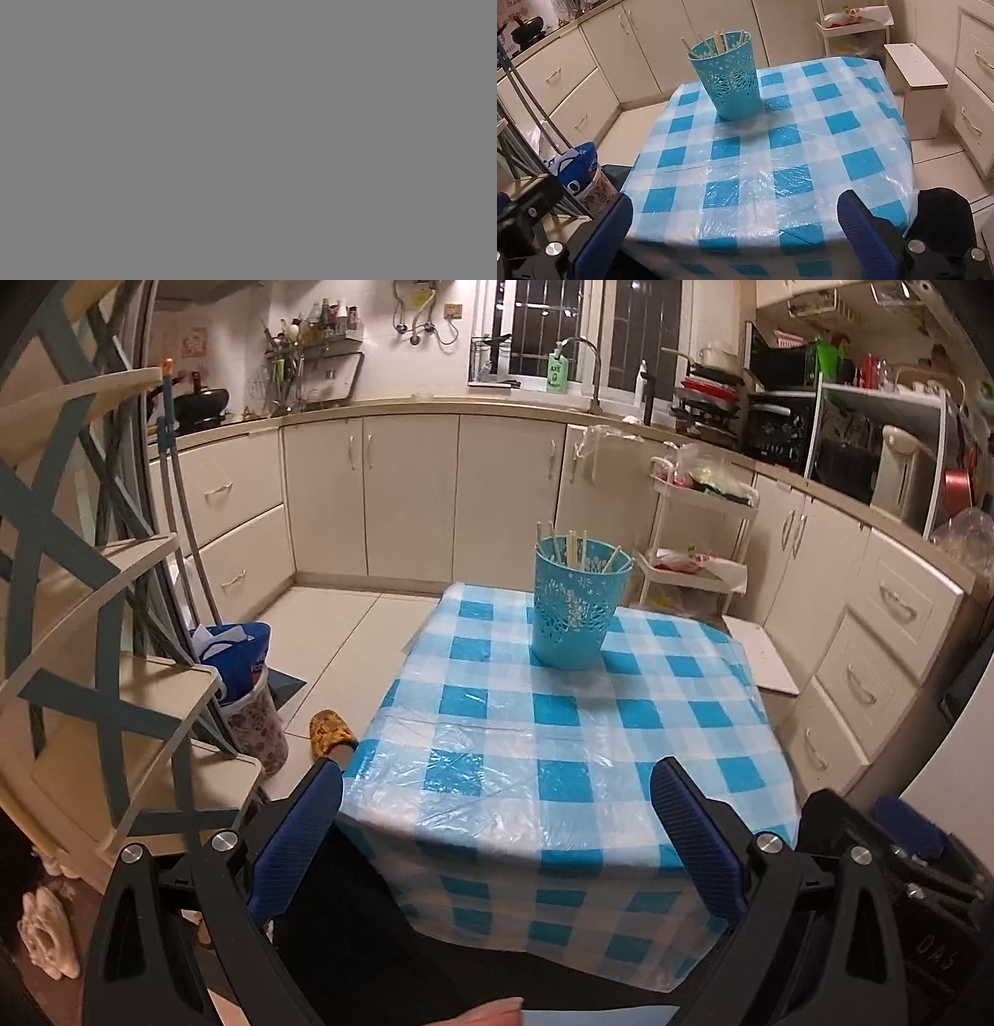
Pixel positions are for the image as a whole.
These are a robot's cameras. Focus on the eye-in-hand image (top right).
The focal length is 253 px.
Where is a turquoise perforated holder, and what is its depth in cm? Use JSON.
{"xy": [729, 76], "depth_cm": 47.4}
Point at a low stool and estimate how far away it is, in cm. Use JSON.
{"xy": [917, 84], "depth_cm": 70.2}
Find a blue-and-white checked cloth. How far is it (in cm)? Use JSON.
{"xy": [774, 161], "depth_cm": 41.7}
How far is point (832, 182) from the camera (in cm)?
34.4
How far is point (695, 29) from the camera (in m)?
1.378
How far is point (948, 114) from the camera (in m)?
0.745
